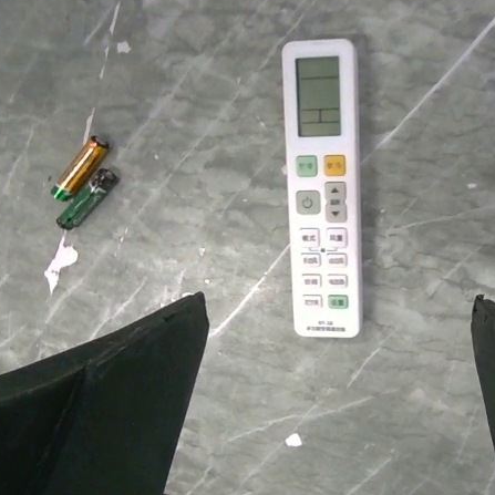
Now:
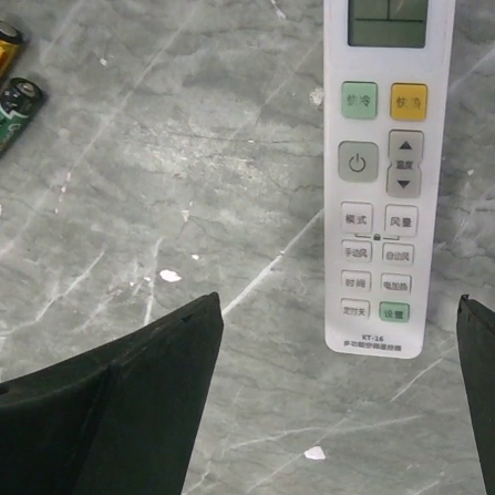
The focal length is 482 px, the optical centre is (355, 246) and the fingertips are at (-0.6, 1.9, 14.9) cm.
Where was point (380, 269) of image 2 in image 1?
[326, 271]
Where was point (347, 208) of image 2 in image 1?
[303, 232]
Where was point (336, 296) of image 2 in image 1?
[299, 293]
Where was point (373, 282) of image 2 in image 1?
[322, 281]
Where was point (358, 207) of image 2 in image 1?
[310, 231]
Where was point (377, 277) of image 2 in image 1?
[324, 277]
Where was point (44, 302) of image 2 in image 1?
[98, 325]
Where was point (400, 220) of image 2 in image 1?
[335, 237]
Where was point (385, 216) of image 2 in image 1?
[327, 235]
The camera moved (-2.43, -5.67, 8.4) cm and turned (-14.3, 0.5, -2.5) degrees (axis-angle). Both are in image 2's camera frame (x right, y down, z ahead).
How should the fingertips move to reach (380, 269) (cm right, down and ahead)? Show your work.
In image 1: (326, 271)
Lens distortion: small
Without the rotation = (326, 271) rotated by (14.3, -0.5, 2.5) degrees = (323, 148)
Parallax in y = 148 - 269 = -121 px
Pixels from centre = 148 - 246 = -98 px
Depth = (focal length * move down - pixels from centre * move ahead) / parallax = (482 * (-5.67) - (-98) * 8.4) / (-121) = (-2732.94 - (-823.2)) / (-121) = -1909.74 / (-121) = 15.8 cm
Right of the camera = (x - centre x) * depth / focal length = (380 - 355) * 15.8 / 482 = 0.8 cm
Down from the camera = (y - centre y) * depth / focal length = (269 - 246) * 15.8 / 482 = 0.8 cm
From the fingertips = (right, down, depth) - fingertips = (0.8, 0.8, 15.8) - (-0.6, 1.9, 14.9) = (1.4, -1.1, 0.9) cm
Would closing now pinch that exact spot? maybe
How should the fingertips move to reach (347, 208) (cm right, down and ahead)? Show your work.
In image 1: (303, 232)
Lens distortion: small
Without the rotation = (303, 232) rotated by (14.3, -0.5, 2.5) degrees = (300, 106)
Parallax in y = 106 - 208 = -102 px
Pixels from centre = 106 - 246 = -140 px
Depth = (focal length * move down - pixels from centre * move ahead) / parallax = (482 * (-5.67) - (-140) * 8.4) / (-102) = (-2732.94 - (-1176)) / (-102) = -1556.94 / (-102) = 15.3 cm
Right of the camera = (x - centre x) * depth / focal length = (347 - 355) * 15.3 / 482 = -0.3 cm
Down from the camera = (y - centre y) * depth / focal length = (208 - 246) * 15.3 / 482 = -1.2 cm
From the fingertips = (right, down, depth) - fingertips = (-0.3, -1.2, 15.3) - (-0.6, 1.9, 14.9) = (0.3, -3.1, 0.4) cm
Would closing now pinch that exact spot? no
